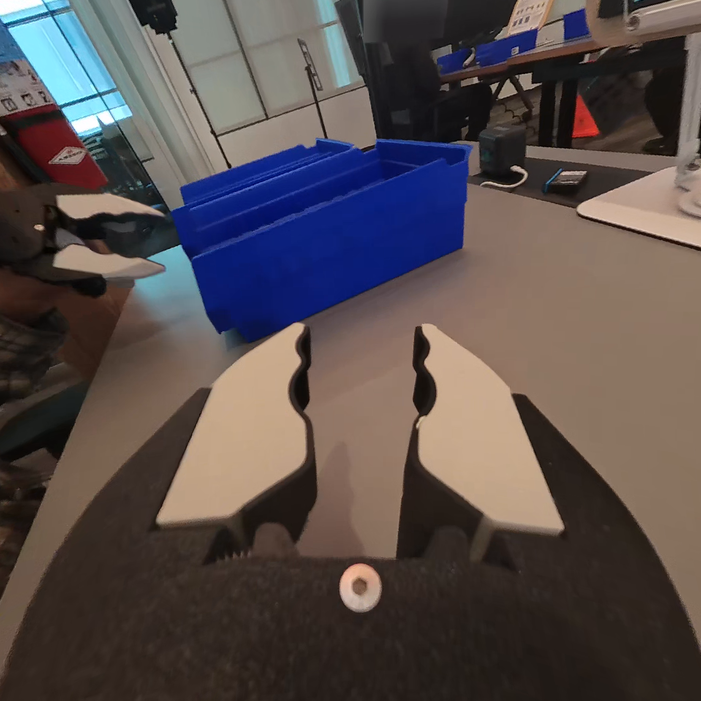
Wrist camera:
estimated 3D distance, point (x=579, y=114) to point (x=531, y=148) (centimetres): 343.4
point (x=436, y=274) ↔ point (x=543, y=231) distance (centimetres): 13.1
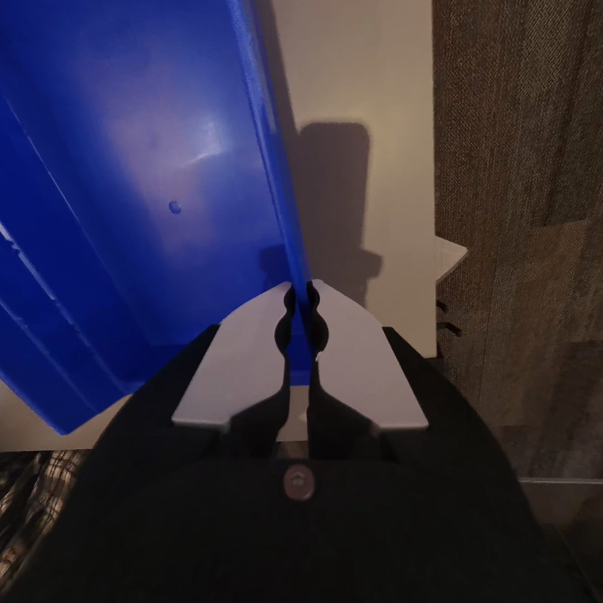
estimated 3D distance, point (x=454, y=245) to point (x=68, y=518) (centimetres): 79.5
point (x=552, y=340) ↔ point (x=79, y=113) distance (centimetres): 145.3
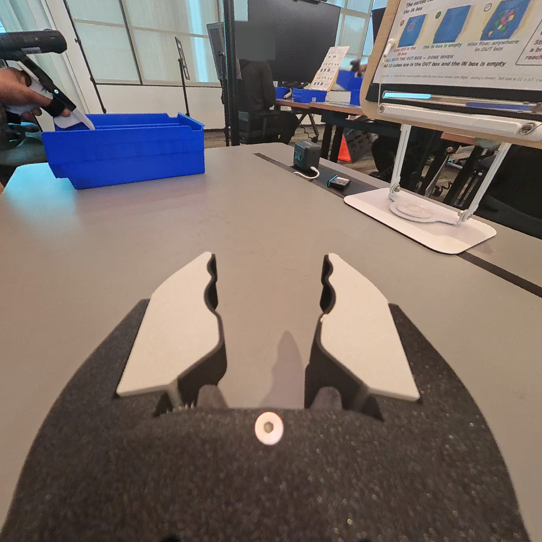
estimated 3D distance, point (x=298, y=386) to point (x=221, y=303) (centimetres): 11.4
point (x=300, y=34) ↔ point (x=167, y=480) distance (centimetres): 519.7
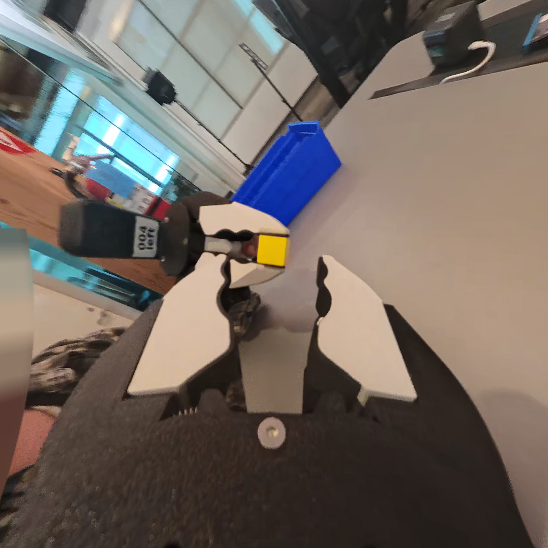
estimated 3D distance, point (x=79, y=55) to point (x=542, y=359) (centimetres): 413.6
point (x=107, y=271) ↔ point (x=441, y=169) distance (centimetres): 393.0
